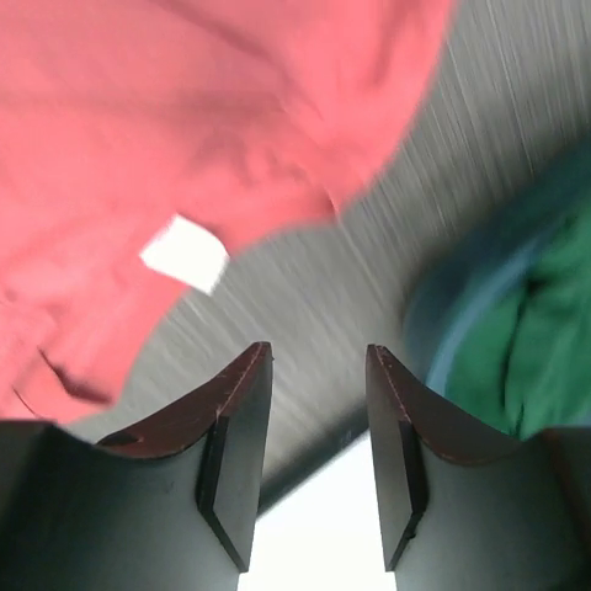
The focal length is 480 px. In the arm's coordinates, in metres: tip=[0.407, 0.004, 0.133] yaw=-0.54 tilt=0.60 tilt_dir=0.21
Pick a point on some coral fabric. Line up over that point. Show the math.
Coral fabric: pixel (92, 120)
Where the gripper would land: (217, 236)
Offset right in the picture ≈ -0.047 m
Offset up in the picture ≈ 0.058 m
Picture right, in the arm's axes = (cos(yaw), sin(yaw)) = (cos(-0.54), sin(-0.54)) = (0.858, -0.514)
Picture up, in the arm's axes = (-sin(yaw), cos(yaw)) = (0.514, 0.858)
Move = offset right × picture right + offset up × picture up = -0.047 × (0.858, -0.514) + 0.058 × (0.514, 0.858) = (-0.011, 0.074) m
Goal = tip + move = (0.407, 0.004) + (-0.011, 0.074) = (0.396, 0.078) m
Length of the move = √((-0.011)² + 0.074²) = 0.075 m
Already lined up (within 0.02 m)? 0.075 ≥ 0.02, so no
